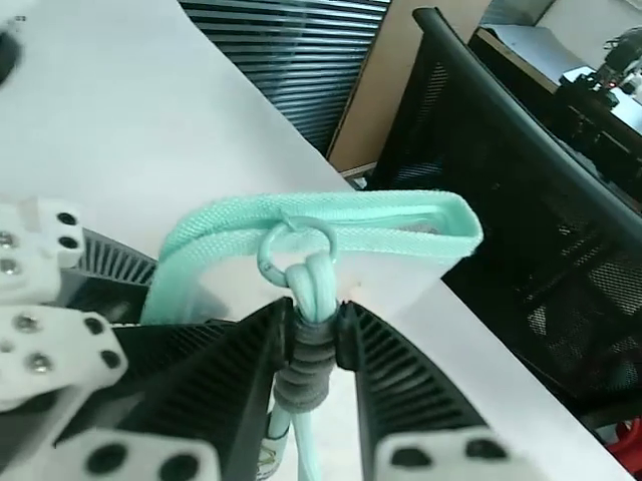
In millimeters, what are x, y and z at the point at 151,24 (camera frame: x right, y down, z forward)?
(-222, -268, 562)

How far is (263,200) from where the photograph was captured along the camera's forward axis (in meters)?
0.13

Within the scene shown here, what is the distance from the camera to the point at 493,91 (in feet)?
1.33

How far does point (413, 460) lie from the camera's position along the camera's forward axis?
75 millimetres

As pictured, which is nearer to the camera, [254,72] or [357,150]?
[254,72]

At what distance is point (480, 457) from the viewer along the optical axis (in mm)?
75

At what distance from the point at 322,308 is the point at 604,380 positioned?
1.606ft

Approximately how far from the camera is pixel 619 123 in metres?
1.11

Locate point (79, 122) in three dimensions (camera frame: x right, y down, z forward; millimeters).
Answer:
(-226, -106, 407)

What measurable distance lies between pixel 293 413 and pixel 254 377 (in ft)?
0.17

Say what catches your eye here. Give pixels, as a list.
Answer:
- round zipper ring (296, 244)

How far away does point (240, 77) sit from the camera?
57.0 centimetres

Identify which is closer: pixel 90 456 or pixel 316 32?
pixel 90 456

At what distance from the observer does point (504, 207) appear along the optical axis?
1.634 ft

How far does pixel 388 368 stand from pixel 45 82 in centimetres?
45.9

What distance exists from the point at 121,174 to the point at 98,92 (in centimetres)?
11.4

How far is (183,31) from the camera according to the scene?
22.97 inches

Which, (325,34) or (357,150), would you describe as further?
(357,150)
